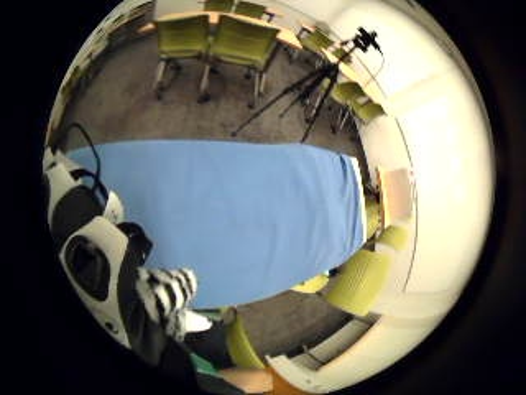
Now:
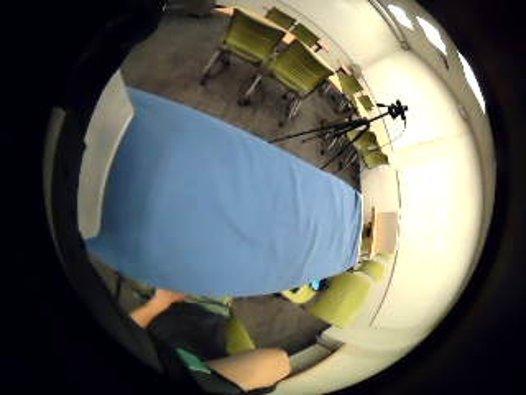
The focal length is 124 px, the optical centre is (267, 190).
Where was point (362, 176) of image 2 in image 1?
[361, 135]
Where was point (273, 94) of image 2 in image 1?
[235, 78]
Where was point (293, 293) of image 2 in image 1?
[302, 286]
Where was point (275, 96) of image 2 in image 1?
[237, 79]
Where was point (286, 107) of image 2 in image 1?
[252, 86]
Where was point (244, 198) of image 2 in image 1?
[161, 213]
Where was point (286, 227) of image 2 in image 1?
[223, 233]
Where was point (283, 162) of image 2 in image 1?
[200, 154]
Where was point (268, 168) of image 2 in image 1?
[181, 170]
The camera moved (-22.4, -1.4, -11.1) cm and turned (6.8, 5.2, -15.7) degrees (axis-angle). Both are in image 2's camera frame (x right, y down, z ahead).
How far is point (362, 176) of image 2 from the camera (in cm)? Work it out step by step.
Same point in image 1: (361, 135)
Lens distortion: too large to triangulate
Depth by eye ≈ 219.8 cm
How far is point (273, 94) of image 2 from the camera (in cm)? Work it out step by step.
Same point in image 1: (235, 78)
Lens distortion: too large to triangulate
Depth by eye ≈ 140.5 cm
